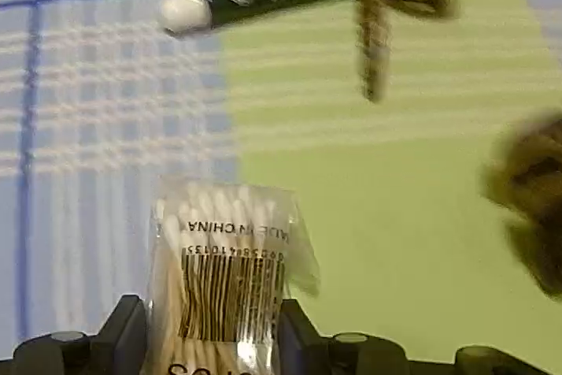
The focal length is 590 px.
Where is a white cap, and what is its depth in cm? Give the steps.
Pixel: (184, 12)
Edge pixels: (159, 15), (208, 5)
Span in the image = sqrt((208 - 159)^2 + (15 - 5)^2) = 50 px
Real span ≈ 1.8 cm
Distance from the camera = focal length * real span / span in the image = 590 * 1.8 / 50 = 21.2 cm
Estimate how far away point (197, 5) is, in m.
0.209
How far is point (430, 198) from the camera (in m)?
0.189
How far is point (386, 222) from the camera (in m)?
0.185
